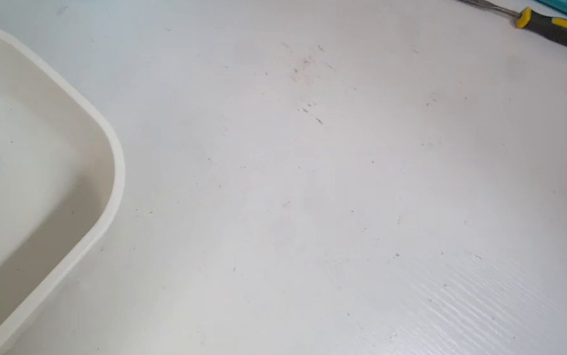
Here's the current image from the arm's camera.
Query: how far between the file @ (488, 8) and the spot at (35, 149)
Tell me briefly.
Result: 40.4 cm or so.
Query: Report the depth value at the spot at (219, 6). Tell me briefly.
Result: It's roughly 35.6 cm from the lens.
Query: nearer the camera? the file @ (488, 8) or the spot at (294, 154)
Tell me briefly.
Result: Looks like the spot at (294, 154).
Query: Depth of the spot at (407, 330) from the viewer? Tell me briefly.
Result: The camera is 29.8 cm from the spot at (407, 330).
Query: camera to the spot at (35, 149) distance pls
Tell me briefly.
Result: Around 26.0 cm.
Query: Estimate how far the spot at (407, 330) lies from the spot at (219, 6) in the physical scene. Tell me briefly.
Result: Close to 26.3 cm.
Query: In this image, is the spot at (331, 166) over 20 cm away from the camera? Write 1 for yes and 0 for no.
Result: 1
